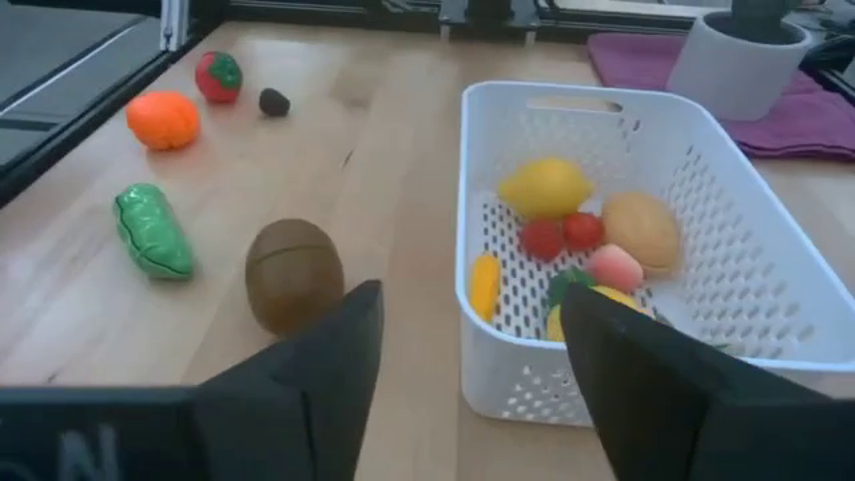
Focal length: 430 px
lateral delta fingertips to the orange toy fruit seen at (162, 111)
=> 22.5cm to the left.
lateral delta fingertips to the white perforated plastic basket seen at (755, 298)
=> 14.9cm to the right.
From the tips of the fingers, how far forward along the approach axis is the orange toy fruit seen at (162, 111)?
=> Approx. 26.5cm.
How far in front of the tool tip does the white perforated plastic basket seen at (755, 298) sit along the gripper's pointing direction, ignoring sideways offset?
=> Approx. 8.9cm.
